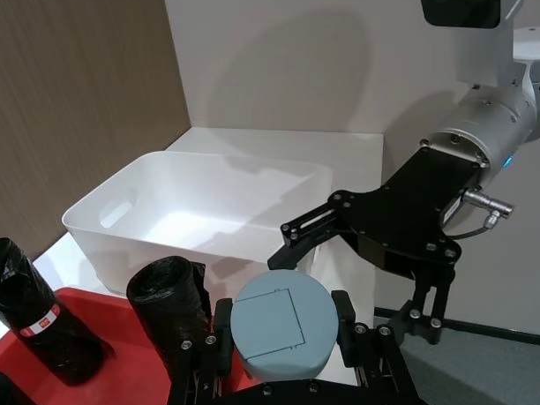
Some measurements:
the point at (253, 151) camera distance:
76.2 centimetres
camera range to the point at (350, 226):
21.5 centimetres
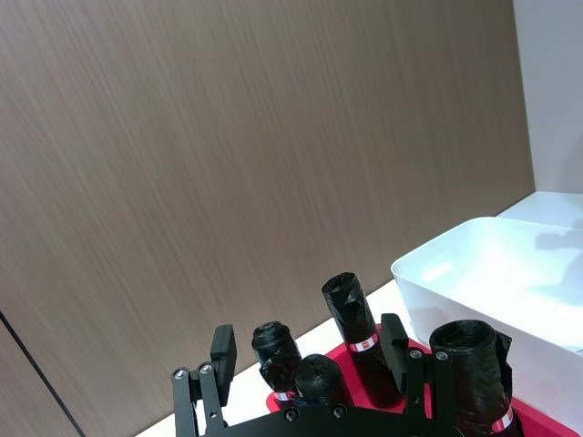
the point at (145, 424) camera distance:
51.6 centimetres
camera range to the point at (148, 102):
46.8 centimetres
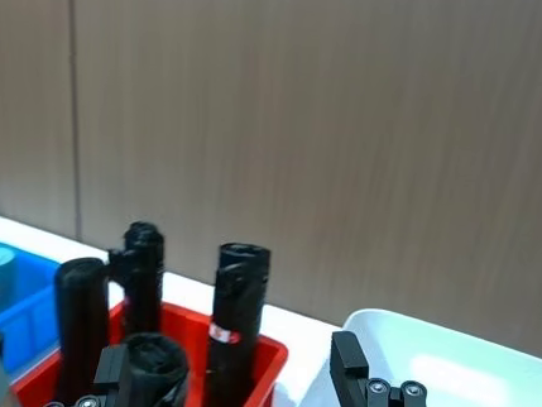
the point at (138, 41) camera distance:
61.4 centimetres
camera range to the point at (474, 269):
55.7 centimetres
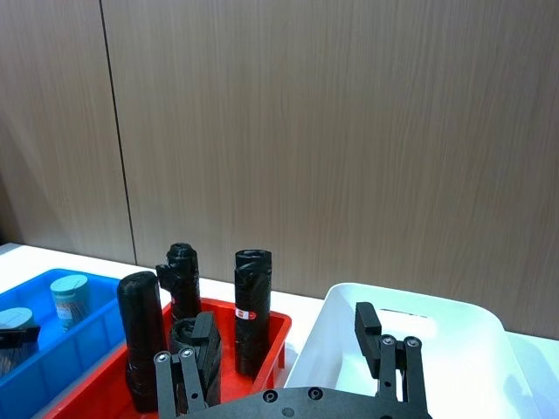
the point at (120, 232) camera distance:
73.3 centimetres
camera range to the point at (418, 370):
12.6 centimetres
